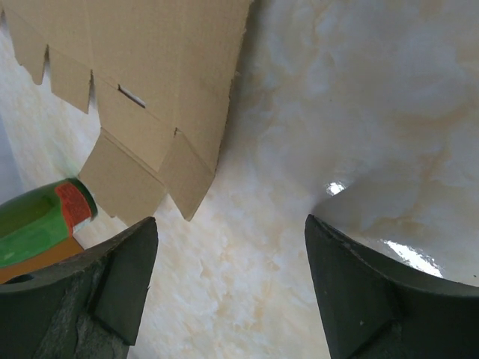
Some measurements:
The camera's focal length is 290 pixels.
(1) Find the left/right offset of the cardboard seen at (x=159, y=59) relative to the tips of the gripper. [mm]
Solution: 43 mm left
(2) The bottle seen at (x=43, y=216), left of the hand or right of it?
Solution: left
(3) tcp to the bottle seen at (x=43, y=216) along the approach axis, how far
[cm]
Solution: 9.2 cm
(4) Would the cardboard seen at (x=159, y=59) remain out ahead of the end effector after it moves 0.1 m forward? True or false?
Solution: false
